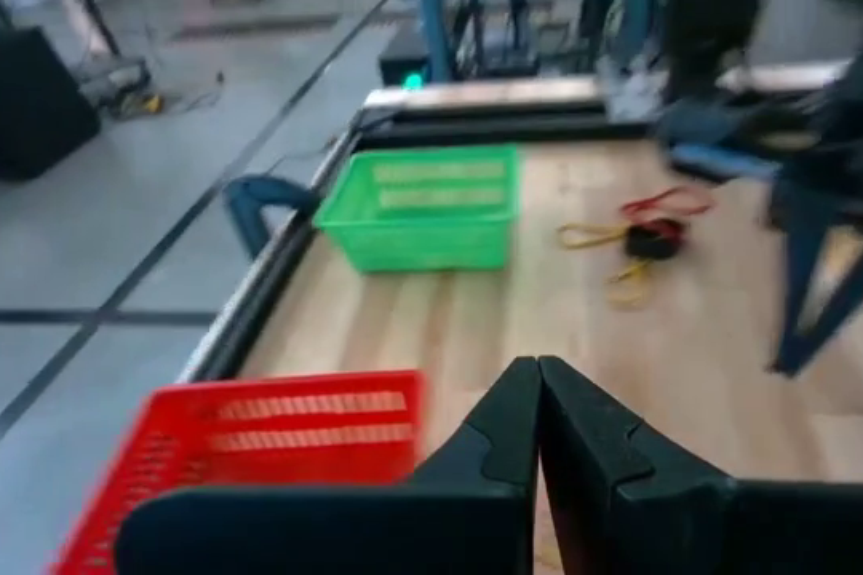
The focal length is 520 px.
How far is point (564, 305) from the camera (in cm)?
38.0
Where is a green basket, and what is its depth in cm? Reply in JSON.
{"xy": [392, 206], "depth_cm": 48.9}
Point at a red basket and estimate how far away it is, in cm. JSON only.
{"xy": [318, 428], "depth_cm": 29.0}
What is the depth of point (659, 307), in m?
0.370
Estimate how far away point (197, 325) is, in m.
1.694
